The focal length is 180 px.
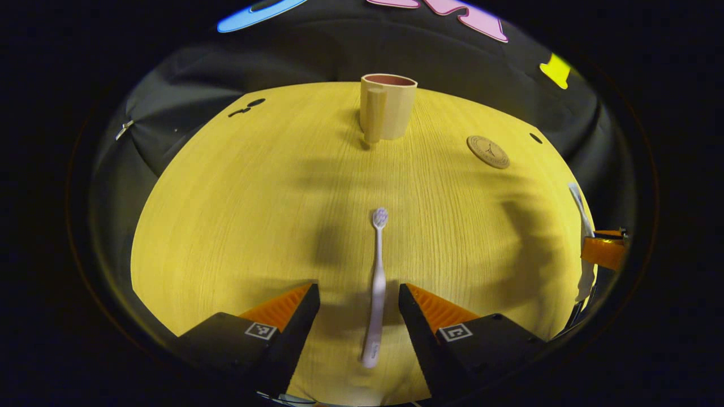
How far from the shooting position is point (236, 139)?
25.9cm

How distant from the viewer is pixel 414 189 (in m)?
0.20

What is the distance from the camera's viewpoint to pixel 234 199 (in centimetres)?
18.8

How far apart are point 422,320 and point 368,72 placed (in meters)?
0.58

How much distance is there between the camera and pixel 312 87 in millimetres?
391

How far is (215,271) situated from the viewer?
0.456 ft

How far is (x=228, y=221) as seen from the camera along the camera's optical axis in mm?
172

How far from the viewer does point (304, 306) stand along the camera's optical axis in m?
0.10

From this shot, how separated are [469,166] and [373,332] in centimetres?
26.8

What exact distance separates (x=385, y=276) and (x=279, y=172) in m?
0.19

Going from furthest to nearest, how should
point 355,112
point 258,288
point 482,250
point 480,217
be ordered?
point 355,112, point 480,217, point 482,250, point 258,288

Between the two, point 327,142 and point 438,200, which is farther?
point 327,142

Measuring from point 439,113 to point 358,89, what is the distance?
8.63 inches

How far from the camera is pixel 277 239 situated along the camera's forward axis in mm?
165

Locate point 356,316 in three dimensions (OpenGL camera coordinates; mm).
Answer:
(-4, -105, -130)

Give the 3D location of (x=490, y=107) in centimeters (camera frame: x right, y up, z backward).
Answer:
(43.2, 38.2, -39.5)

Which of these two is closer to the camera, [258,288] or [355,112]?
[258,288]

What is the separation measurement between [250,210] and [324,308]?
14.4 centimetres

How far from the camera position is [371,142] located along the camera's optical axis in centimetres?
21.6

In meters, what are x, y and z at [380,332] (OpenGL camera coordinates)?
(0.016, -0.119, -0.118)

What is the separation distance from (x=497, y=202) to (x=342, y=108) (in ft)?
1.07

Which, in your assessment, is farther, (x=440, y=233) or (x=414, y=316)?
(x=440, y=233)

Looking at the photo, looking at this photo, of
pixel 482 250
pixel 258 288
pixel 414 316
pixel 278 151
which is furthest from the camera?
pixel 278 151
